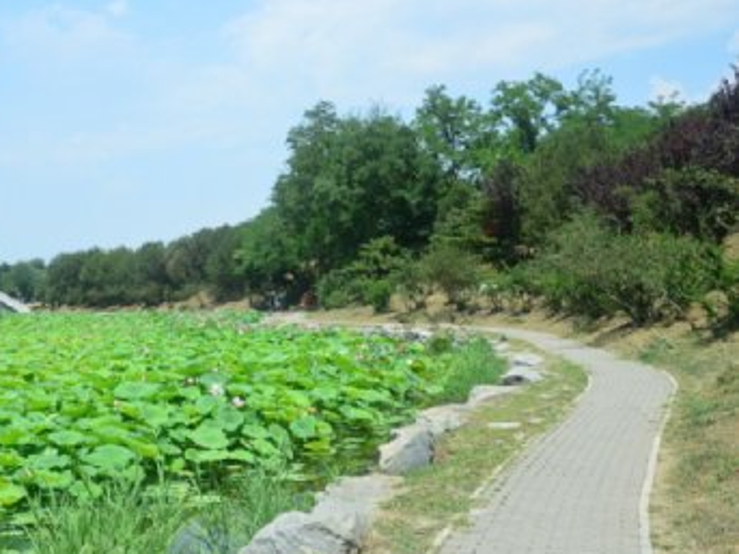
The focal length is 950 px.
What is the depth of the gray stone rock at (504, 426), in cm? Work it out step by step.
Edges: (486, 425), (520, 425)
True span ~ 35.6 cm
Span in the image = 520 - 486 = 34 px
Distance = focal length * true span / span in the image = 950 * 35.6 / 34 = 994.7 cm
